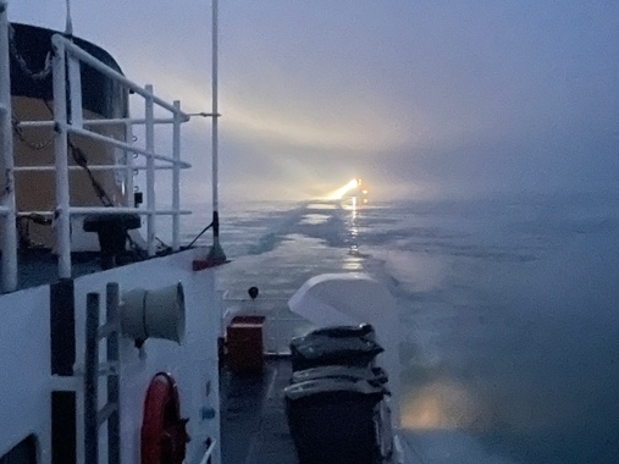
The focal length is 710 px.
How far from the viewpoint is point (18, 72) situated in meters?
5.83

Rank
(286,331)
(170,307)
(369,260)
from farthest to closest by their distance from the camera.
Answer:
1. (369,260)
2. (286,331)
3. (170,307)

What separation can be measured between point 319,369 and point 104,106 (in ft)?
12.0

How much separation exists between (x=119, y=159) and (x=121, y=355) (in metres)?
4.18

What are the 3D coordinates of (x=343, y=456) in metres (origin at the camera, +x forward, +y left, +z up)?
(7.27, -0.31, -2.22)

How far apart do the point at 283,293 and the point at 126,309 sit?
34.1m

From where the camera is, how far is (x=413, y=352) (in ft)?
119

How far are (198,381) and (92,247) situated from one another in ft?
6.13

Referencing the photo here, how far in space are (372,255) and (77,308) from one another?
208 ft

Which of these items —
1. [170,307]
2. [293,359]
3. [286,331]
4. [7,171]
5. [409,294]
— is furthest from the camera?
[409,294]

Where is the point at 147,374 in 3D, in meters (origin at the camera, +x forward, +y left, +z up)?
(4.35, 1.01, -0.89)

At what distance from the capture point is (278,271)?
4785cm

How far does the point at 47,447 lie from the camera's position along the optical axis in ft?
9.83

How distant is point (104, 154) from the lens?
651 cm

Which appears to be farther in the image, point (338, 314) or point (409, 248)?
point (409, 248)

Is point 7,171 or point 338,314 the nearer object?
point 7,171

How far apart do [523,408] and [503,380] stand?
3888 mm

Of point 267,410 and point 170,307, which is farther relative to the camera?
point 267,410

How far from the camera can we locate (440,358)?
36.2m

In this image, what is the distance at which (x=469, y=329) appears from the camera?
143 ft

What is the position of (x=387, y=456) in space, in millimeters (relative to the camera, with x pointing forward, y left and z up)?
(7218, -728, -2183)

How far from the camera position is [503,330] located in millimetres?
44945

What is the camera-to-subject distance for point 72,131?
10.4ft
